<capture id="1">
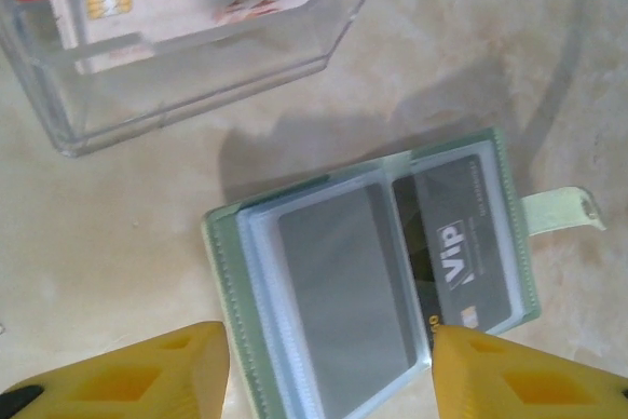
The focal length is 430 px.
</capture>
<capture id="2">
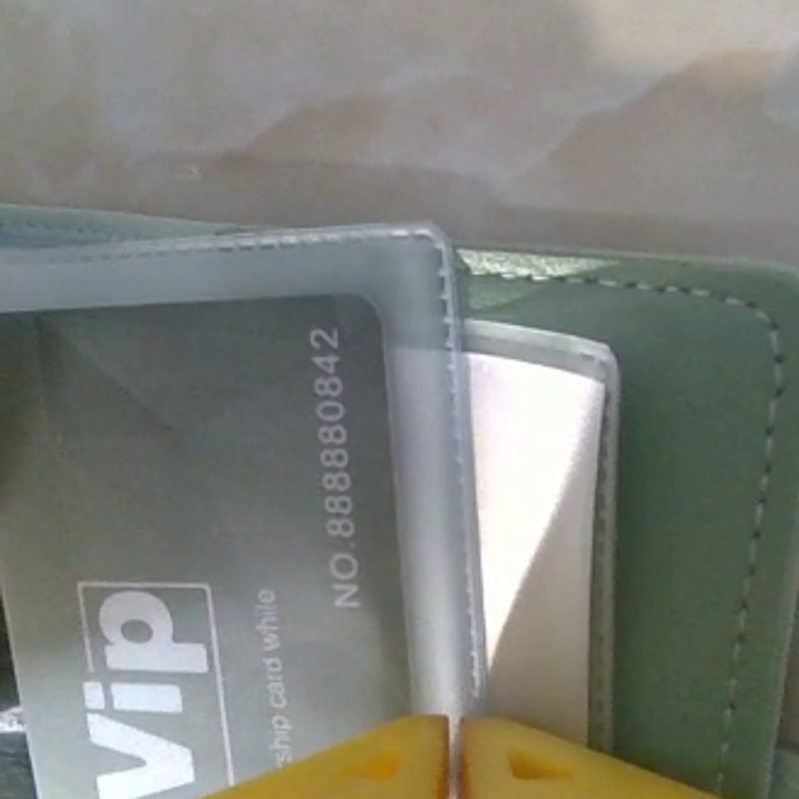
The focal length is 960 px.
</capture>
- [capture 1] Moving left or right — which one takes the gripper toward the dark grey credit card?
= right
